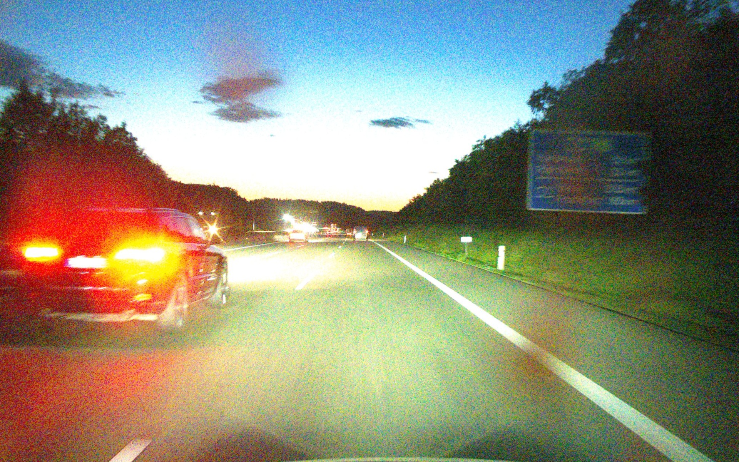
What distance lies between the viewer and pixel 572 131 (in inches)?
1112

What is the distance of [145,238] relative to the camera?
25.0 ft

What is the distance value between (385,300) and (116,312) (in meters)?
7.66

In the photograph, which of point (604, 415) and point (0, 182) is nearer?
point (604, 415)

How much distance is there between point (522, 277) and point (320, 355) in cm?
1486

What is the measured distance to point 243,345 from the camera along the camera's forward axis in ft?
26.8

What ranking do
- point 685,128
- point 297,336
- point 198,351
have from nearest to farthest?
1. point 198,351
2. point 297,336
3. point 685,128

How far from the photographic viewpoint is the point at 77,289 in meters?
5.80

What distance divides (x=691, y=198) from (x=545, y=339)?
50.5 ft

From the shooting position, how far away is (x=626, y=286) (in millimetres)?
18257

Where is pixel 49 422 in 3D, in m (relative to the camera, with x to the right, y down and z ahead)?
(-2.58, 1.48, 4.92)

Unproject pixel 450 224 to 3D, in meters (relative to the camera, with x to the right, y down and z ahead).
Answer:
(8.95, -0.29, 73.84)

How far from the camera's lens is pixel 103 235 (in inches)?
258

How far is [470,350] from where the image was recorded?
8076mm

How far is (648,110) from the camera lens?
23.7 m

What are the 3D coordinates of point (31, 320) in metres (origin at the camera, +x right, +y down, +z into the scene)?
(-3.06, 0.79, 5.52)

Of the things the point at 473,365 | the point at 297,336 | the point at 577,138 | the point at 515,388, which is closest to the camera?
the point at 515,388

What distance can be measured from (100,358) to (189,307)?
3.39m

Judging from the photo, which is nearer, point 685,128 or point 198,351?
point 198,351

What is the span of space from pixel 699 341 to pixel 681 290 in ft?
26.7

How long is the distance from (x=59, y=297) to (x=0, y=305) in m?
0.47

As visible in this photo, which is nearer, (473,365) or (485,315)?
(473,365)

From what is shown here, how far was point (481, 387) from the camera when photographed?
6215mm
